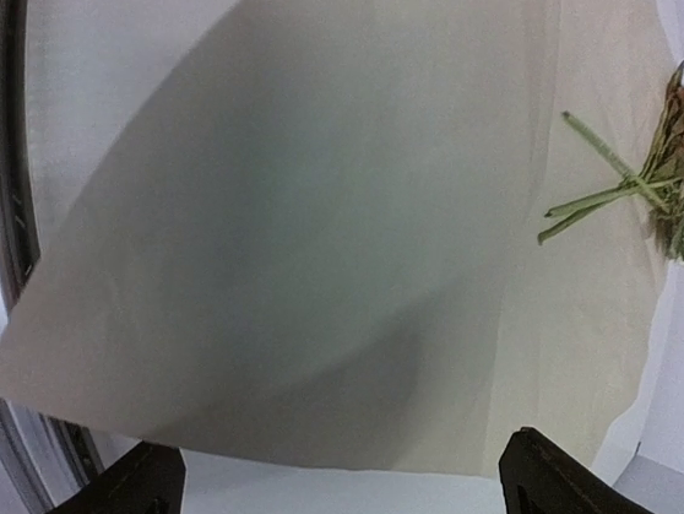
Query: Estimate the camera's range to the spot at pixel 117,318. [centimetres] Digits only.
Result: 11.3
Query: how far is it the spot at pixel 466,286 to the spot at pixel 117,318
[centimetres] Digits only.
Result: 15.1
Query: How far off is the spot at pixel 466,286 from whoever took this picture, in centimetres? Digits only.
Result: 19.6
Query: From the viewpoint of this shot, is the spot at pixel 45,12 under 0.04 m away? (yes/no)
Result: No
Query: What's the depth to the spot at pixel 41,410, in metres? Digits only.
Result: 0.094
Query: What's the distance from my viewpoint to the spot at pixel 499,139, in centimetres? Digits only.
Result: 19.3
